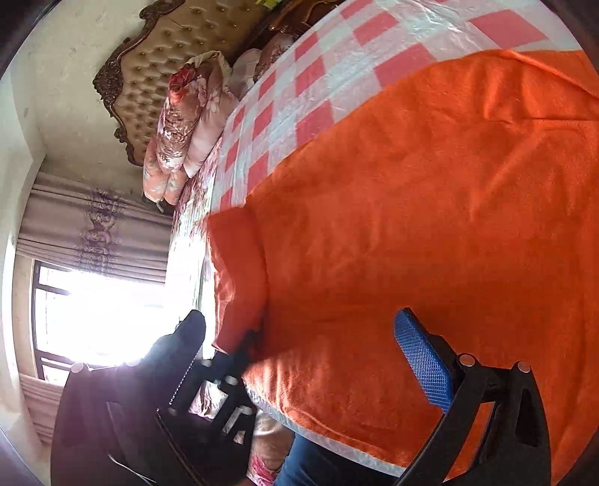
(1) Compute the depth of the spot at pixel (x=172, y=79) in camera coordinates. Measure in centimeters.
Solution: 70.5 cm
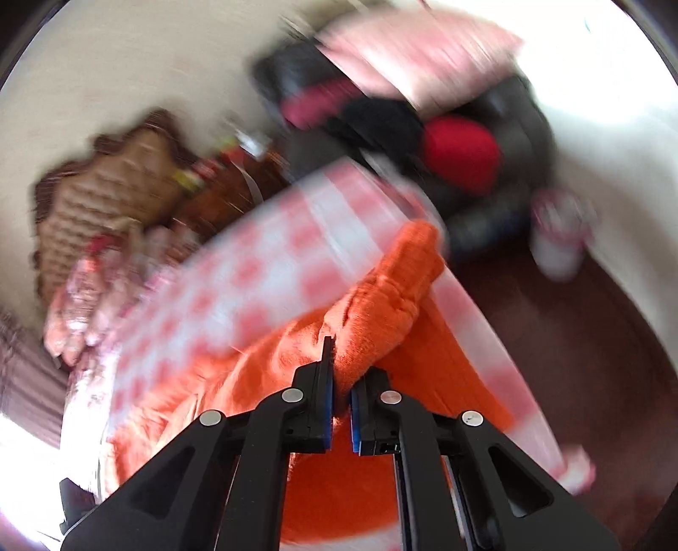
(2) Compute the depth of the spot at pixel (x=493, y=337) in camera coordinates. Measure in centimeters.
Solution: 20.4 cm
